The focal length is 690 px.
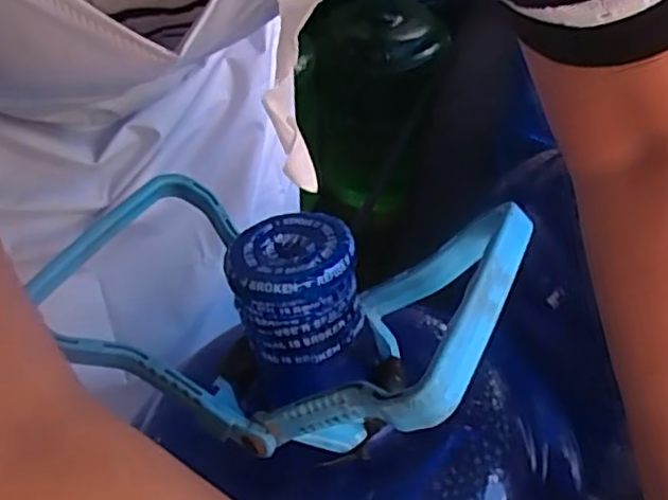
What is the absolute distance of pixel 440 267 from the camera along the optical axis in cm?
30.1

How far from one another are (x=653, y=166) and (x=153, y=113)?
1.072 ft

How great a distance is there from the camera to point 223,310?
55.8cm

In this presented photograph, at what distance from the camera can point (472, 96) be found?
1.30 meters

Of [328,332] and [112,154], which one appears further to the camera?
[112,154]

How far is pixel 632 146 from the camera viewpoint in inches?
11.78

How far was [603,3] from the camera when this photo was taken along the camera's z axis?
244 mm

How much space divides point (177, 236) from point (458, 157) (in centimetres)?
86.2

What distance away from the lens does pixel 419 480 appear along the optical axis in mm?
305

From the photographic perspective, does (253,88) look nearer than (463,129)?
Yes

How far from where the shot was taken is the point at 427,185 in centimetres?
132.4

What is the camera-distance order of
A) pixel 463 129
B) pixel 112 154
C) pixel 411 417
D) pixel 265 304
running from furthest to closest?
pixel 463 129
pixel 112 154
pixel 265 304
pixel 411 417

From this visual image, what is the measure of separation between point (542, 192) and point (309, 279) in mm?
263

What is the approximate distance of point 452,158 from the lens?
4.323 feet

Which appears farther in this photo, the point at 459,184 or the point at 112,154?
the point at 459,184

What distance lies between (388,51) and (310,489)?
1101 mm

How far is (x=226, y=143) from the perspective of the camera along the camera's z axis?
1.703ft

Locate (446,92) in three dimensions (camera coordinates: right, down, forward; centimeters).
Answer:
(21.6, -30.1, 131.4)

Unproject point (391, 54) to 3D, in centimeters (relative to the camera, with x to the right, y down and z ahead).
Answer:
(10.9, -36.7, 129.1)

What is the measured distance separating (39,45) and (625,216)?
0.25m

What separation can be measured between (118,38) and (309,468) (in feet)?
0.65

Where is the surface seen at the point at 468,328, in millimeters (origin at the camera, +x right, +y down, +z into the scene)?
(45, 27, 231)

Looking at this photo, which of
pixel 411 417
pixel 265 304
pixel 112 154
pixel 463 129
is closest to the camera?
pixel 411 417
